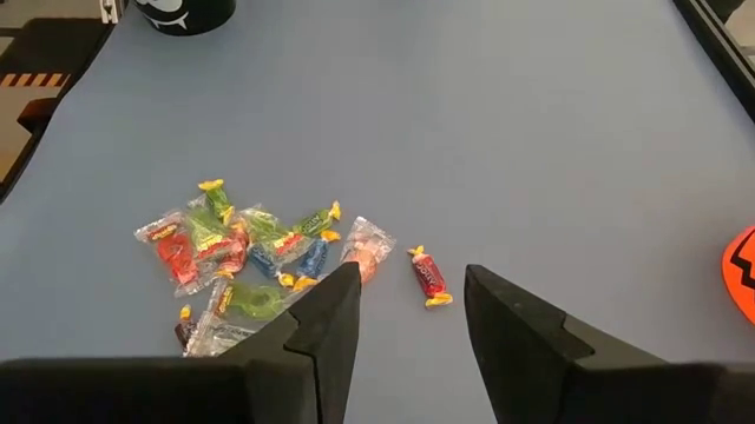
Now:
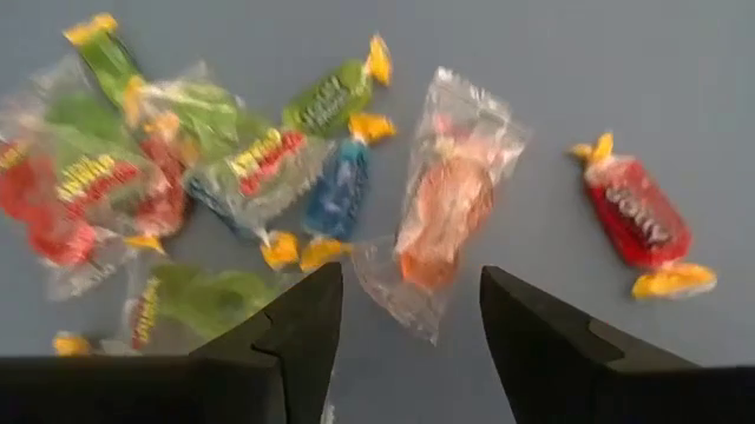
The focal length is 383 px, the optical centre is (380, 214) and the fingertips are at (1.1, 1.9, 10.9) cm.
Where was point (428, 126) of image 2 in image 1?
[352, 237]
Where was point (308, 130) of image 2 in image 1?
[304, 234]
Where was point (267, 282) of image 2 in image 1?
[280, 292]
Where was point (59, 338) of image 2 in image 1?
[184, 308]
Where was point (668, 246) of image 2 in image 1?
[436, 286]
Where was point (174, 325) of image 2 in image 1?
[236, 307]
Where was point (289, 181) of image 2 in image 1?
[295, 251]
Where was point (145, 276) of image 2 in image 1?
[224, 287]
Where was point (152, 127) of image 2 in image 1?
[236, 226]
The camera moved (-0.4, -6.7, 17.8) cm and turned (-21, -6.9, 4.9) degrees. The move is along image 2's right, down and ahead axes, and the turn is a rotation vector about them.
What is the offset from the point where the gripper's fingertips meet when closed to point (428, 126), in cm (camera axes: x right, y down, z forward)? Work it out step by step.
In image 1: (352, 237)
Lens distortion: small
Corrected for the turn = (352, 237) rotated by (21, 6.9, -4.9) degrees = (394, 93)
Parallax in x = 394 - 428 = -34 px
Pixels from centre = 394 - 380 = 14 px
Depth = (focal length · move right - pixels from centre · move ahead) / parallax = (383 · (-0.4) - 14 · 17.8) / (-34) = (-153.2 - 249.2) / (-34) = -402.4 / (-34) = 11.8 cm
Right of the camera = (x - centre x) · depth / focal length = (428 - 380) · 11.8 / 383 = 1.5 cm
Down from the camera = (y - centre y) · depth / focal length = (126 - 214) · 11.8 / 383 = -2.7 cm
Offset = (right, down, depth) - fingertips = (1.5, -2.7, 11.8) - (1.1, 1.9, 10.9) = (0.4, -4.6, 0.9) cm
Between the fingers? no
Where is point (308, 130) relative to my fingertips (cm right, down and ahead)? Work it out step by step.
In image 1: (304, 234)
Lens distortion: small
Corrected for the turn = (304, 234) rotated by (21, 6.9, -4.9) degrees = (345, 95)
Parallax in x = 345 - 308 = 37 px
Pixels from centre = 345 - 380 = -35 px
Depth = (focal length · move right - pixels from centre · move ahead) / parallax = (383 · (-0.4) - (-35) · 17.8) / 37 = (-153.2 - (-623)) / 37 = 469.8 / 37 = 12.7 cm
Right of the camera = (x - centre x) · depth / focal length = (308 - 380) · 12.7 / 383 = -2.4 cm
Down from the camera = (y - centre y) · depth / focal length = (130 - 214) · 12.7 / 383 = -2.8 cm
Offset = (right, down, depth) - fingertips = (-2.4, -2.8, 12.7) - (1.1, 1.9, 10.9) = (-3.5, -4.7, 1.8) cm
Between the fingers? no
